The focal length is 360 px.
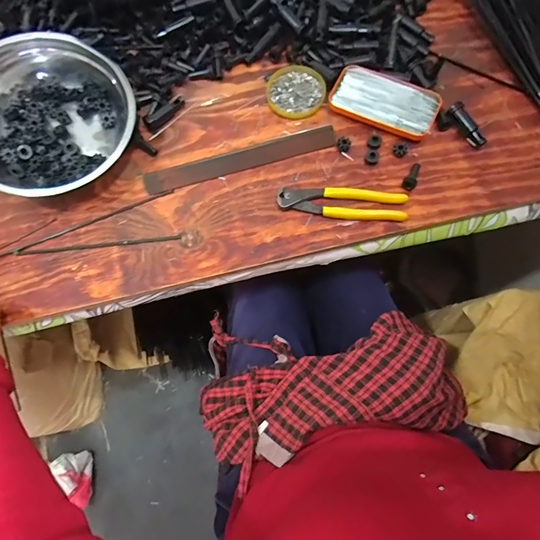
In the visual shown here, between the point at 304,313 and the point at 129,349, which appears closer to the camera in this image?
the point at 304,313

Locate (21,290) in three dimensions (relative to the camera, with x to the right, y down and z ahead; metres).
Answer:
(-0.320, 0.027, 0.470)

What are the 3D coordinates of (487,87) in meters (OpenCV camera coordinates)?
(0.318, -0.266, 0.542)

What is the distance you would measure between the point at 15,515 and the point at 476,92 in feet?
2.39

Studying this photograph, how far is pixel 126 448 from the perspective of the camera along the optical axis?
1104 millimetres

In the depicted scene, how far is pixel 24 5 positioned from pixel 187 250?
489 millimetres

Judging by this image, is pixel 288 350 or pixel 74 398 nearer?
pixel 288 350

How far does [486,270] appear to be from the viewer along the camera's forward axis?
1116 millimetres

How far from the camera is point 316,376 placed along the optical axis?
1.612 ft

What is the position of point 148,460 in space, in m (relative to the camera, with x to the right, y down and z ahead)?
(-0.372, 0.581, 1.093)

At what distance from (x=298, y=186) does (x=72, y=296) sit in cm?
32.7

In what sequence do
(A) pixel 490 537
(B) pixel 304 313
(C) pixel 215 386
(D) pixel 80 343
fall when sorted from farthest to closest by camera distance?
1. (D) pixel 80 343
2. (B) pixel 304 313
3. (C) pixel 215 386
4. (A) pixel 490 537

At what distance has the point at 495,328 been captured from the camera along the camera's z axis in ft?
2.17

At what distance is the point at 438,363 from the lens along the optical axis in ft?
1.61

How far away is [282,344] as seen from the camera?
21.55 inches

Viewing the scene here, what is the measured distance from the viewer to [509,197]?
0.49m

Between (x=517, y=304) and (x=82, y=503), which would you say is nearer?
(x=517, y=304)

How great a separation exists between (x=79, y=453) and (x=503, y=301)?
1166mm

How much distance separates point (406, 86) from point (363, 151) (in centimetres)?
11.4

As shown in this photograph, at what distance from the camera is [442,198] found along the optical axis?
18.99 inches

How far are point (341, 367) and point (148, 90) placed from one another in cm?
48.5

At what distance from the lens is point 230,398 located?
52.5cm

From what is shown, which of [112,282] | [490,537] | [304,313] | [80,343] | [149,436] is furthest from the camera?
[149,436]
